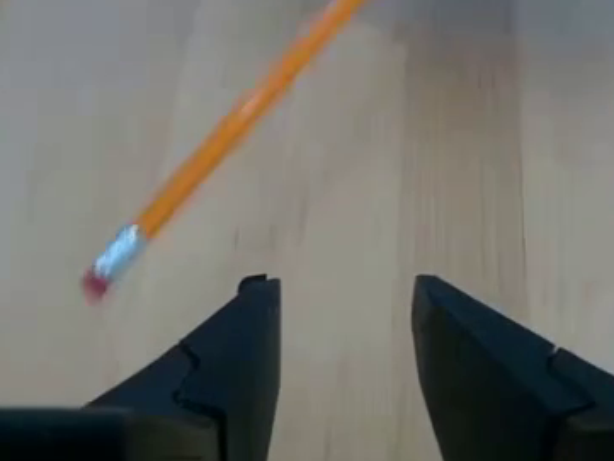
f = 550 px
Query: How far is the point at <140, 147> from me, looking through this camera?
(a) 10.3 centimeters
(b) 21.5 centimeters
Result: b
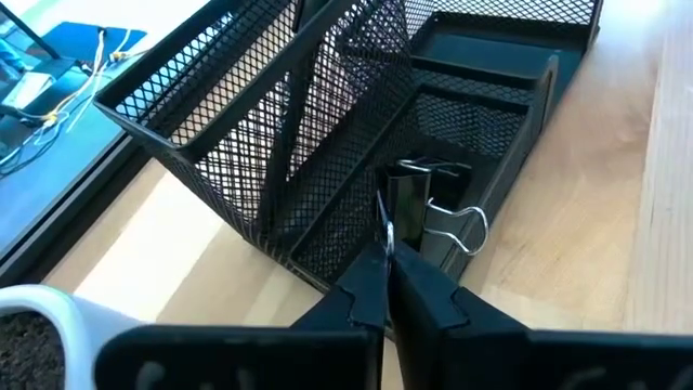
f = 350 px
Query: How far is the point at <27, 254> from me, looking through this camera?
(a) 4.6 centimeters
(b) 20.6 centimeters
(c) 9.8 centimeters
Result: b
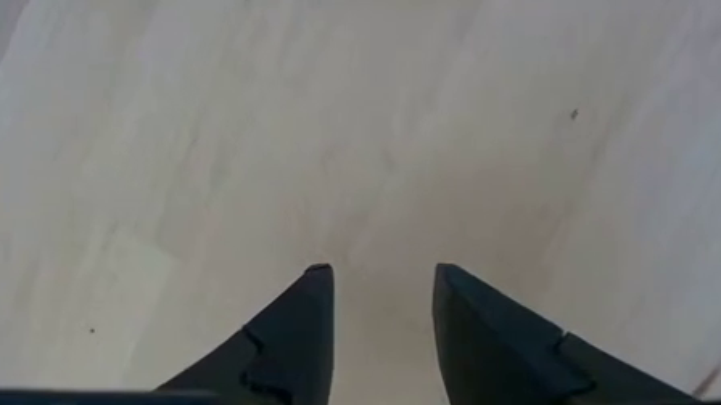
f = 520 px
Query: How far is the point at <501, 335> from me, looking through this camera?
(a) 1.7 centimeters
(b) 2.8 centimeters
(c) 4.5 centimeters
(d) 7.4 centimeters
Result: d
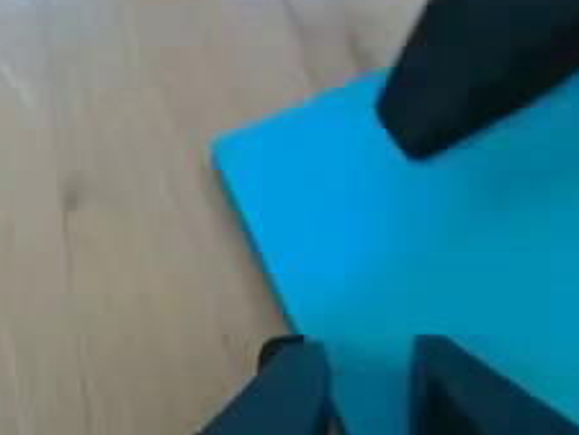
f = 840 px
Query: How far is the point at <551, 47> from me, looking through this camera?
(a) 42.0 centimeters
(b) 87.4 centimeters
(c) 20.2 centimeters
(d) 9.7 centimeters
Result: d
